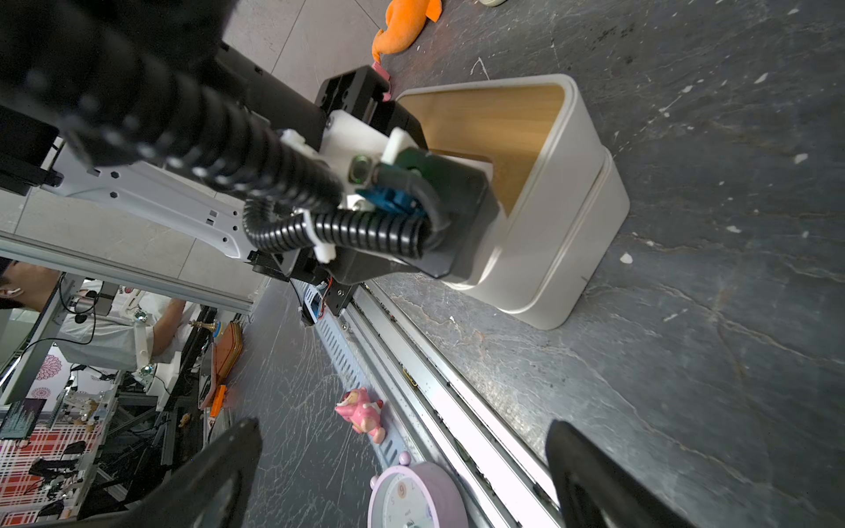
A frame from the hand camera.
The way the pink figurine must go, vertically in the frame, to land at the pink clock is down.
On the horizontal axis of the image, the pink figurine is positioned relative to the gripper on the left.
